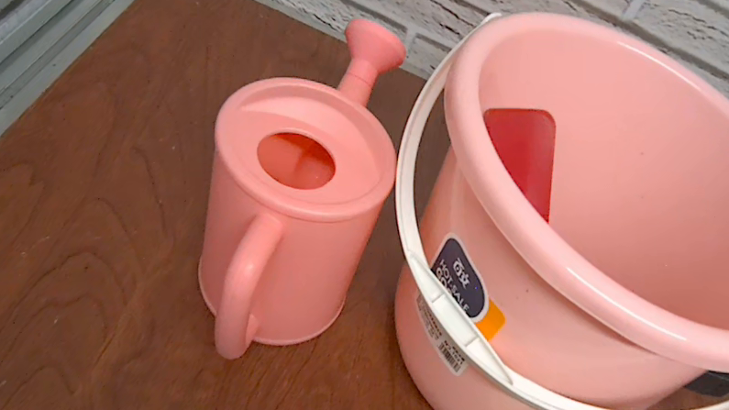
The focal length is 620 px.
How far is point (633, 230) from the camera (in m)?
0.426
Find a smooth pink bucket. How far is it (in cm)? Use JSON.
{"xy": [674, 272], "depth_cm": 40.4}
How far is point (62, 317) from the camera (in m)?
0.341
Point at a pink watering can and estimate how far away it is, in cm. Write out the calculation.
Location: (302, 147)
Opposite edges: (212, 179), (384, 199)
Apparent size = √((384 - 212)² + (199 - 179)²) = 173 px
True size ≈ 8.6 cm
Distance = focal length · true size / apparent size = 620 · 8.6 / 173 = 30.8 cm
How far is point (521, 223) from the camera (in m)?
0.251
